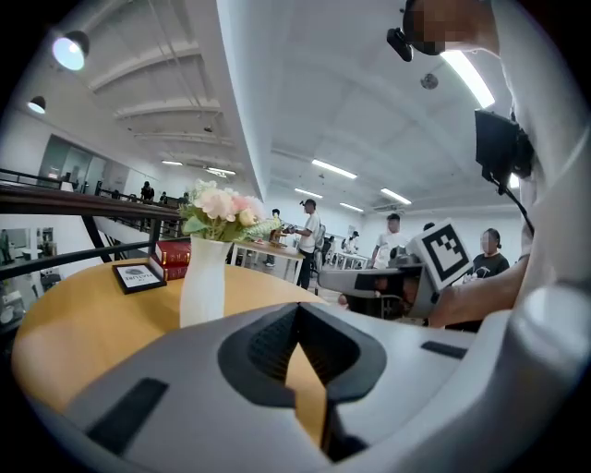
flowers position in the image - (226,211)
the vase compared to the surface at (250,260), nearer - the vase
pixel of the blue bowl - no blue bowl visible
